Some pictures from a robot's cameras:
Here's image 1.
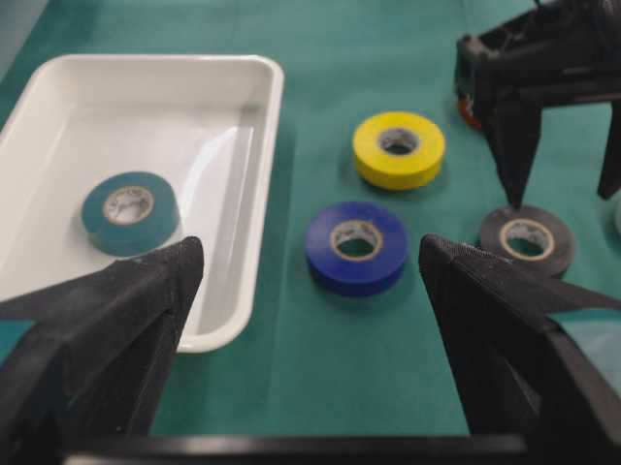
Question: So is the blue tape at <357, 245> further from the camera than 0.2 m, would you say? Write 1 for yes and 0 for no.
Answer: 1

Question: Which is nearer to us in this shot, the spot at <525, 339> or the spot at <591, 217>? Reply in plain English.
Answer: The spot at <525, 339> is the nearer one.

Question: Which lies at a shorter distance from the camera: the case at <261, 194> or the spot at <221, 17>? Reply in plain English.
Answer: The case at <261, 194>, by the look of it.

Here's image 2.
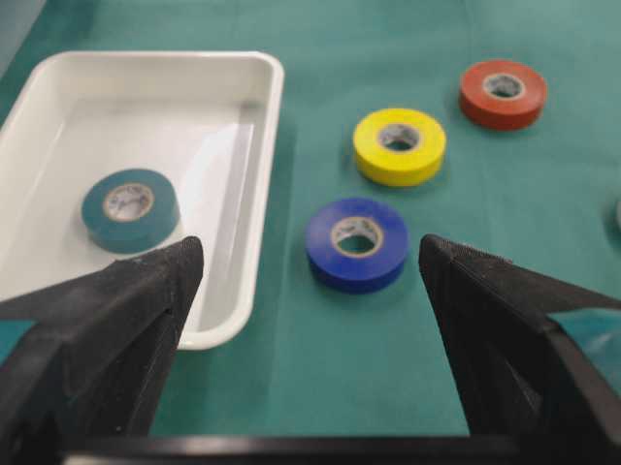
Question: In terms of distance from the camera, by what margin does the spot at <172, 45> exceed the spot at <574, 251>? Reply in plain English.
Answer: That's about 0.183 m.

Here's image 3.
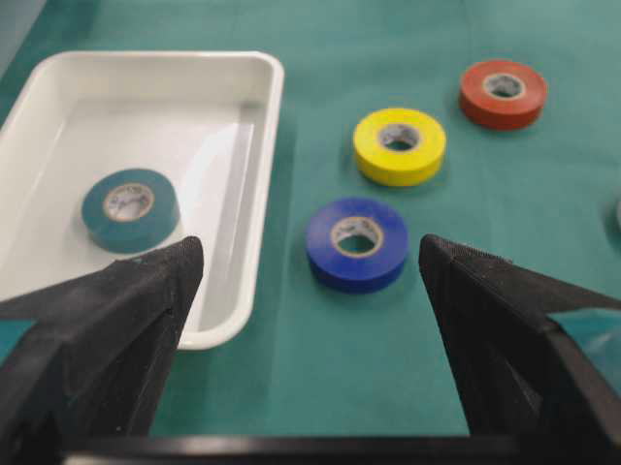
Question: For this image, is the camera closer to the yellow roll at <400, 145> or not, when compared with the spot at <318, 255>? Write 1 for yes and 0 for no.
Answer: 0

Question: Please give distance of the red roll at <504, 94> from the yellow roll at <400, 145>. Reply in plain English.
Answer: 0.111 m

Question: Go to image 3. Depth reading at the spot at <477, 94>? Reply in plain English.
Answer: That's 0.538 m.

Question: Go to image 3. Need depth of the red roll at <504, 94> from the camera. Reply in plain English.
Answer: Maybe 0.549 m.

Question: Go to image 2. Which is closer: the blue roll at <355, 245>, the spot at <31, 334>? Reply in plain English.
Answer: The spot at <31, 334> is nearer.

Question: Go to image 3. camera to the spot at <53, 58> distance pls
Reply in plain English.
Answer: I'd estimate 0.558 m.

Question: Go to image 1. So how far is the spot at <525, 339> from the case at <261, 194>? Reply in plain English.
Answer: Straight line: 0.357 m.

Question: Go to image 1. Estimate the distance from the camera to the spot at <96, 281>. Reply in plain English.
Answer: Maybe 0.121 m.

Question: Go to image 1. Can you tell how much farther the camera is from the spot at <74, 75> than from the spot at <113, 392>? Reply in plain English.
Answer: The gap is 0.439 m.

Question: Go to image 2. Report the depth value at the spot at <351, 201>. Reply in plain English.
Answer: That's 0.468 m.

